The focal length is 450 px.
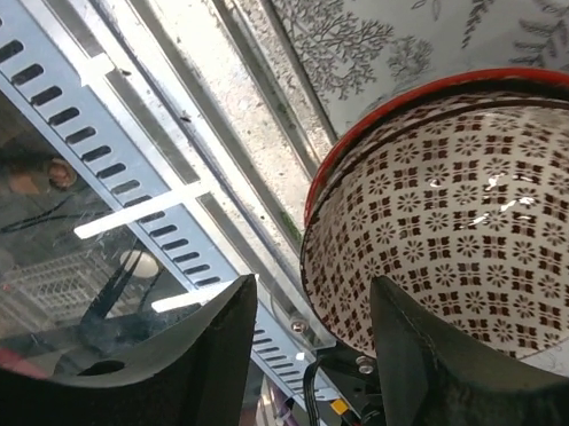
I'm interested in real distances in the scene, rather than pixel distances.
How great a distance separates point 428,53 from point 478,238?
0.264 feet

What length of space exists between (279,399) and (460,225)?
24.6 cm

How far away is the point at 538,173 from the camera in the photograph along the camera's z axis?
165 mm

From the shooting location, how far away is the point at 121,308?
1.020 ft

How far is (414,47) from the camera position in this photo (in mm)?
174

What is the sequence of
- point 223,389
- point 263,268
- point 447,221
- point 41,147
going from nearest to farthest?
point 223,389
point 447,221
point 41,147
point 263,268

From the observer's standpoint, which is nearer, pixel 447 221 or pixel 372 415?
pixel 447 221

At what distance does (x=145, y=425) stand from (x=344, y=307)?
0.432 ft

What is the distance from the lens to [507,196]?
0.178 m

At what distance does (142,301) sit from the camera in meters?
0.302

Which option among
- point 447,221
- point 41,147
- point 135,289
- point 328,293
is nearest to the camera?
point 328,293

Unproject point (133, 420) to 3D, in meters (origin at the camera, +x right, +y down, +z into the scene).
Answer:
(-0.017, 0.024, 0.052)

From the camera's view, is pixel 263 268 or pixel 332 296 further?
pixel 263 268

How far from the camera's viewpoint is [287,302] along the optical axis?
0.285 meters

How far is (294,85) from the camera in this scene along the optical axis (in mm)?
192

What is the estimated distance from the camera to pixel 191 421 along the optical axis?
71 millimetres

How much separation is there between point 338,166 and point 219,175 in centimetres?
10.4

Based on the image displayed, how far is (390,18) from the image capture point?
6.65 inches

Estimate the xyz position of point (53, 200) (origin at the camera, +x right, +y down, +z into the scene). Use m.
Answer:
(-0.126, -0.007, 0.254)

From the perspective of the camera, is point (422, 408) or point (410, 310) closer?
point (422, 408)

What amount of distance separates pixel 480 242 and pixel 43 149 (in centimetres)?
21.4

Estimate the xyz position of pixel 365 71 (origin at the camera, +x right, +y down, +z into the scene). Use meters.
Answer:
(0.033, -0.058, 0.183)

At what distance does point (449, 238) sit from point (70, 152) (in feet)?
0.614
